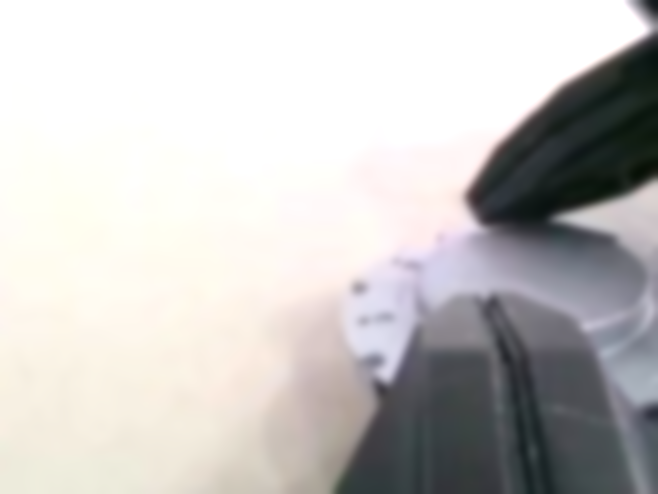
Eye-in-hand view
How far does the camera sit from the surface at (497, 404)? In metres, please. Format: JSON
{"result_m": 0.067}
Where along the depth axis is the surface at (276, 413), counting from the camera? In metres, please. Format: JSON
{"result_m": 0.186}
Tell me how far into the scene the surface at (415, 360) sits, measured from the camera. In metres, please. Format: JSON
{"result_m": 0.077}
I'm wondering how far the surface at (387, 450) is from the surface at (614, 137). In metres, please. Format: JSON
{"result_m": 0.146}
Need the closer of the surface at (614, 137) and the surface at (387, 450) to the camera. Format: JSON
{"result": "surface at (387, 450)"}
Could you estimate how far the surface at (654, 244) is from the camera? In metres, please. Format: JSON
{"result_m": 0.218}
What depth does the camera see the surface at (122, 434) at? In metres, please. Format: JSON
{"result_m": 0.183}
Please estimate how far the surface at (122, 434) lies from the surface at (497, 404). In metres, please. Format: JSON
{"result_m": 0.132}
